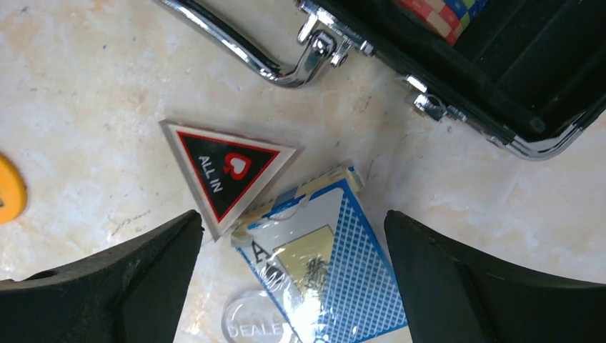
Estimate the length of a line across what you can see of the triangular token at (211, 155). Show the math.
Real size: about 5.8 cm
Edges: (172, 121), (256, 195)
Size in pixels = sqrt((256 - 172)^2 + (195 - 121)^2) = 112 px
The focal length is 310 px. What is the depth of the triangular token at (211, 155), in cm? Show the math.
Distance = focal length * real size / size in pixels = 310 * 5.8 / 112 = 16.1 cm
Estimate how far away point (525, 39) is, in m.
0.127
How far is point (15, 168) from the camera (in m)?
0.177
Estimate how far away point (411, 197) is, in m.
0.162
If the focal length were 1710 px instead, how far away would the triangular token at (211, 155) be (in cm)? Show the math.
Distance = focal length * real size / size in pixels = 1710 * 5.8 / 112 = 88.6 cm
